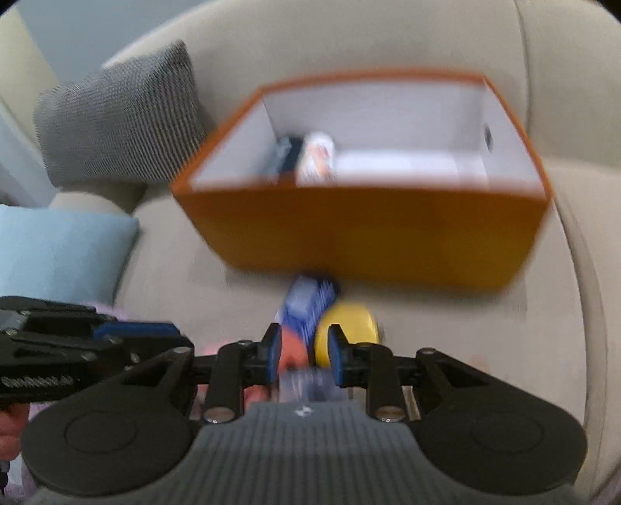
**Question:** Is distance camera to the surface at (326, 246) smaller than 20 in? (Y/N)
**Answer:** Y

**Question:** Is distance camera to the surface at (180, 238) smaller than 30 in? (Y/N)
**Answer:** Y

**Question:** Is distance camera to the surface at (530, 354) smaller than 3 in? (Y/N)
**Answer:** N

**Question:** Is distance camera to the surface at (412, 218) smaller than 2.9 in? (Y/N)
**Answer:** N

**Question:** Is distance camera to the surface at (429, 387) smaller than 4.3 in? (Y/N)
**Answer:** Y

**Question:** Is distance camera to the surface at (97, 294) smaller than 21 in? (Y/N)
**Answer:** Y

